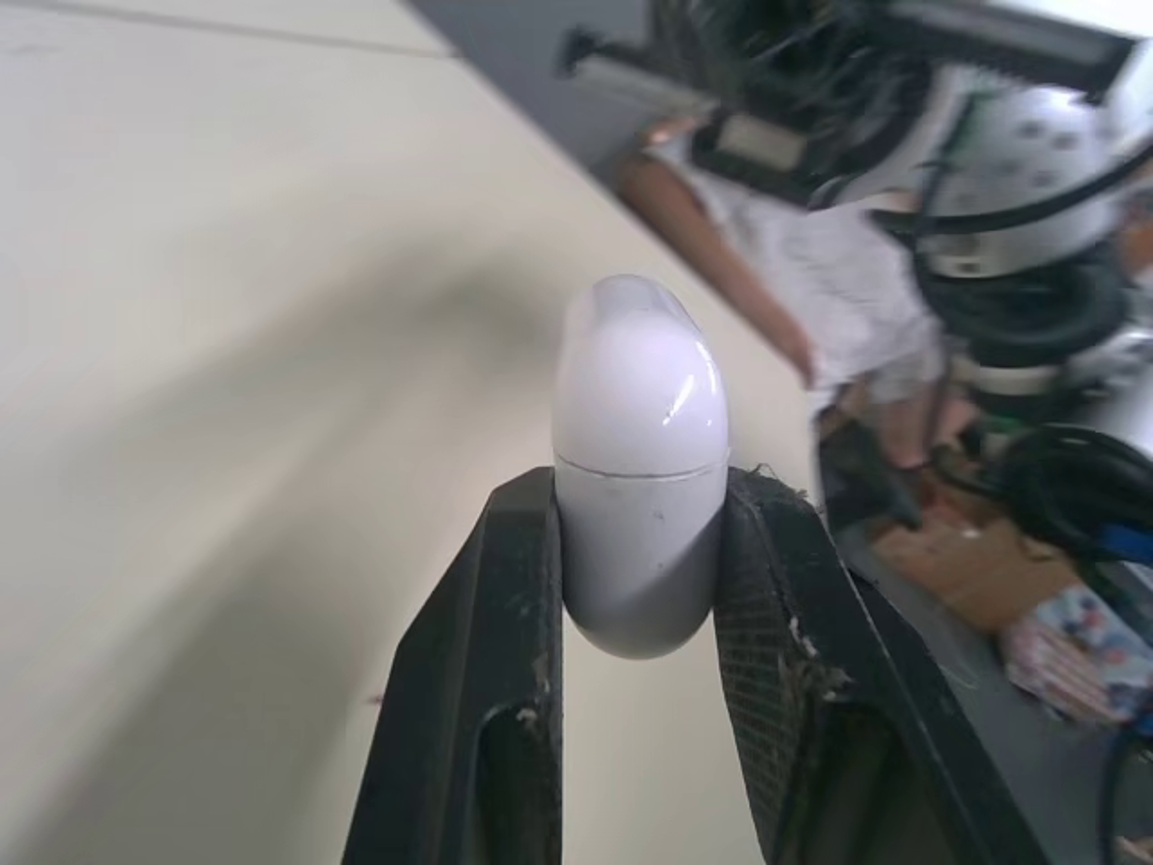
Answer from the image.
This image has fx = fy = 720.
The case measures 0.02 m across.
